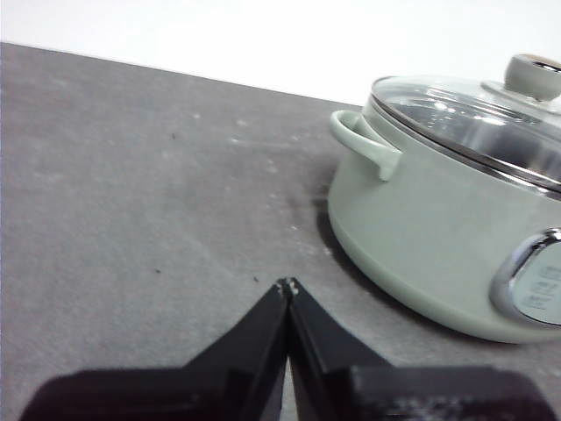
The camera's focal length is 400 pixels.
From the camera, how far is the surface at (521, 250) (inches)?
9.7 inches
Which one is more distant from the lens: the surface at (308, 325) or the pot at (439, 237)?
the pot at (439, 237)
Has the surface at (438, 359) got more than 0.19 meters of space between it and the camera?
yes
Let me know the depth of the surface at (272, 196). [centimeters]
42.7 centimeters
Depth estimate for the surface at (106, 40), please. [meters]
0.664 meters
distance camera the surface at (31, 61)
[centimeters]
59.3 centimeters
